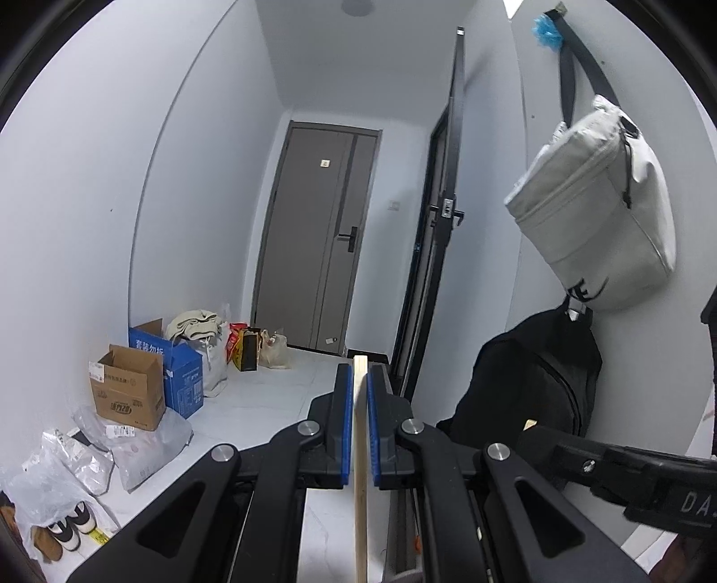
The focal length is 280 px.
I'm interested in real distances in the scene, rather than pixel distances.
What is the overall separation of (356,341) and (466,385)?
5.471 feet

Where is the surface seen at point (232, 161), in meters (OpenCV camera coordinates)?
(-0.828, -0.960, 1.515)

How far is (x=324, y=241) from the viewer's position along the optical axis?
2.301m

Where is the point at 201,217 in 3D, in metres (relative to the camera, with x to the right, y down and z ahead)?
(-0.897, -0.511, 1.350)

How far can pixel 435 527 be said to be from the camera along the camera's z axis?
0.044 m

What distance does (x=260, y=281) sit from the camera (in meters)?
2.360

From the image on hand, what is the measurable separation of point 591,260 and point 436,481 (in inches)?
11.78

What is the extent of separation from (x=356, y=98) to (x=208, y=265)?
188.2cm

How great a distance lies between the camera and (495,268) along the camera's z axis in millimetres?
720

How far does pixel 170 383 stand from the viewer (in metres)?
0.879

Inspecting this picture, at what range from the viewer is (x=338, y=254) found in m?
2.314

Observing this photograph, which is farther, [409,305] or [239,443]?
[409,305]

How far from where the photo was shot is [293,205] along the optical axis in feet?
7.417

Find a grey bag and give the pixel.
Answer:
(596, 215)

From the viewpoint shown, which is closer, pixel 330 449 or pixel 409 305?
pixel 330 449

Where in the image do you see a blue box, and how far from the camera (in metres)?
(179, 372), 0.933 metres

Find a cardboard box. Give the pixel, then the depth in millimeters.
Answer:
(129, 390), 636 millimeters

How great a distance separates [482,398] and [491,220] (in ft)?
1.989

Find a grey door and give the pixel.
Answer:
(322, 242)

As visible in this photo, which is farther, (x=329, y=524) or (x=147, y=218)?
(x=147, y=218)

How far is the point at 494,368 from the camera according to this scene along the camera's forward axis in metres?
0.379

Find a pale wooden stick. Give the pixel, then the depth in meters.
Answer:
[360, 493], 0.110 meters
